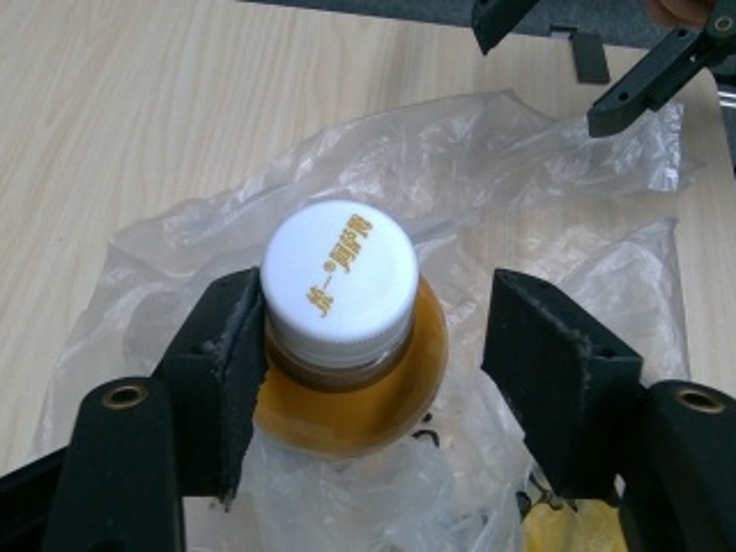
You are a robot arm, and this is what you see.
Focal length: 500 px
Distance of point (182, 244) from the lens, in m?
0.239 metres from the camera.
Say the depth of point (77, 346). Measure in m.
0.208 metres or so.
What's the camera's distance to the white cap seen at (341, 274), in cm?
Roughly 8.3 centimetres from the viewpoint.
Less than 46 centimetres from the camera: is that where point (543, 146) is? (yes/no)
yes
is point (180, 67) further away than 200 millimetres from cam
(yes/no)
yes
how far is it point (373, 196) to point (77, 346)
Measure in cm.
That's roughly 16.9 centimetres.
